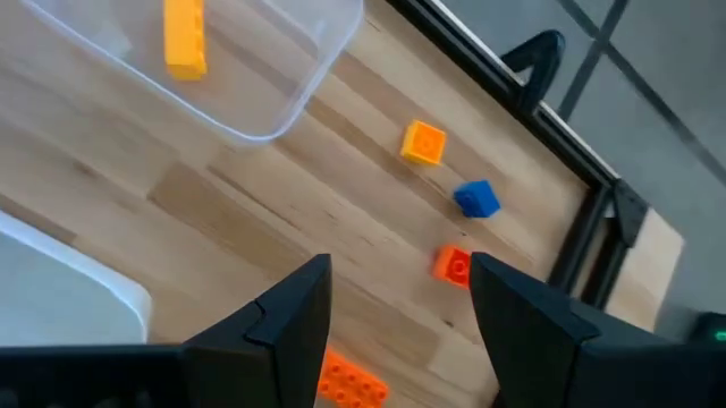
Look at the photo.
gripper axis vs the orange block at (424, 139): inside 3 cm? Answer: no
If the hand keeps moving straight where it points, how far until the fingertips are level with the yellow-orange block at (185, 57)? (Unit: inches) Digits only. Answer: 7.3
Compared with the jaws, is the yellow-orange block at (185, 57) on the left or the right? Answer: left
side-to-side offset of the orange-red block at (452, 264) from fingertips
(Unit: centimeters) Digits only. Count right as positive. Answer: 6.8
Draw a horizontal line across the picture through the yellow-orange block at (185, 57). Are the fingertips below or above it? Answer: below
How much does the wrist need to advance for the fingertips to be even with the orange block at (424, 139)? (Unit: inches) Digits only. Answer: 9.6
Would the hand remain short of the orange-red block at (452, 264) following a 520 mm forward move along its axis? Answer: no
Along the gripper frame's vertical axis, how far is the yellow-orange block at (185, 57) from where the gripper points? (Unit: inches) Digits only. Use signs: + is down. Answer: -2.5
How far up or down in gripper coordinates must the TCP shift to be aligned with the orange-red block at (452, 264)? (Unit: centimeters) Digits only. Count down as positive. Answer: 11.8
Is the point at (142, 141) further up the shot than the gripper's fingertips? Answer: yes
